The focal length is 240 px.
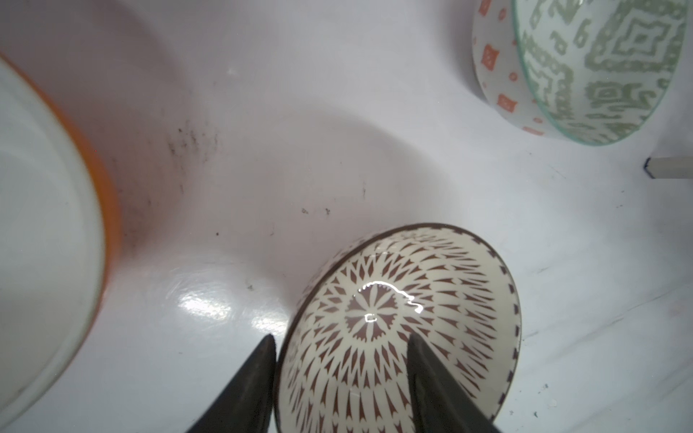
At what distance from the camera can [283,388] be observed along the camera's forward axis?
0.296 feet

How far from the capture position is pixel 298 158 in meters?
0.133

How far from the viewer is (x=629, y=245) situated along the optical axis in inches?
8.98

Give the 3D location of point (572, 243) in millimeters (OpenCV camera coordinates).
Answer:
(194, 26, 205)

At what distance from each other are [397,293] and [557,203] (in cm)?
15.7

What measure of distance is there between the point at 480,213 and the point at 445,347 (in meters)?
0.090

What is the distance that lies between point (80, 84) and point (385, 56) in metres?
0.144

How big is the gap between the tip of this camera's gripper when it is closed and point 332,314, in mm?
44

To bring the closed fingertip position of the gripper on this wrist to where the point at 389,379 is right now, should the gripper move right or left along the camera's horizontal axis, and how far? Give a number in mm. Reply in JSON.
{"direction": "right", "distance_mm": 26}

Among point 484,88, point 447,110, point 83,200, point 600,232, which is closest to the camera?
point 83,200

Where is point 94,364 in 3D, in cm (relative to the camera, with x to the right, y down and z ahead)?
(-12.1, 7.0, 11.9)

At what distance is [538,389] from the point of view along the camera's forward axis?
0.217 m

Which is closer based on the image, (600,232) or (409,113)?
(409,113)

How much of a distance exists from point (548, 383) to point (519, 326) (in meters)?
0.179

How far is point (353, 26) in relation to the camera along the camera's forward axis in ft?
0.431

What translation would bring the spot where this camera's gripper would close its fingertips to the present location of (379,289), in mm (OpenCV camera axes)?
(22, -8, 48)

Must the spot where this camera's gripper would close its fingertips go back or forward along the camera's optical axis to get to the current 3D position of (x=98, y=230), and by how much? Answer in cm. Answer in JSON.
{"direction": "back", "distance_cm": 2.6}

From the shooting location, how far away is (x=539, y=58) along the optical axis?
0.522ft

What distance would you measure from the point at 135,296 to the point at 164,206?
44mm

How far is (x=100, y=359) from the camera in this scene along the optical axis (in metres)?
0.119

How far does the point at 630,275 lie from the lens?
23.4 centimetres

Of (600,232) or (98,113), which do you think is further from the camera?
(600,232)

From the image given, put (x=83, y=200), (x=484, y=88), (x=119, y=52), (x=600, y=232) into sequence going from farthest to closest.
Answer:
(x=600, y=232) → (x=484, y=88) → (x=119, y=52) → (x=83, y=200)

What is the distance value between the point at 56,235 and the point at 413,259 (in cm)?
16.8

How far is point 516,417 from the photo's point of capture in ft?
0.699

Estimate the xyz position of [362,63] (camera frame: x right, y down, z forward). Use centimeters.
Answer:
(1.1, -7.6, 13.5)

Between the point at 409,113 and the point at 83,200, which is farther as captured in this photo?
the point at 409,113
